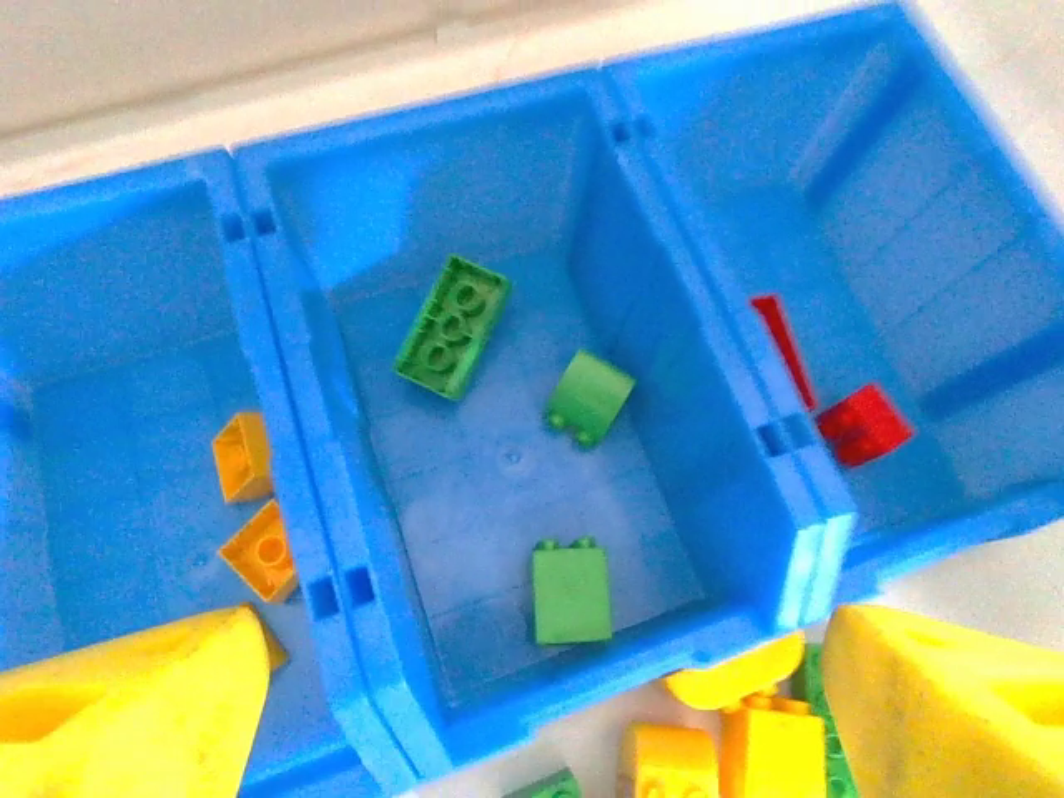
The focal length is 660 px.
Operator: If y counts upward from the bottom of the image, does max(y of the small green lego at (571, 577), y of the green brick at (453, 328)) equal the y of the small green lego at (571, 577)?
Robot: no
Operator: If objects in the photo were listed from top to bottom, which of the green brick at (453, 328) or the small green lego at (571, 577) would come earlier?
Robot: the green brick
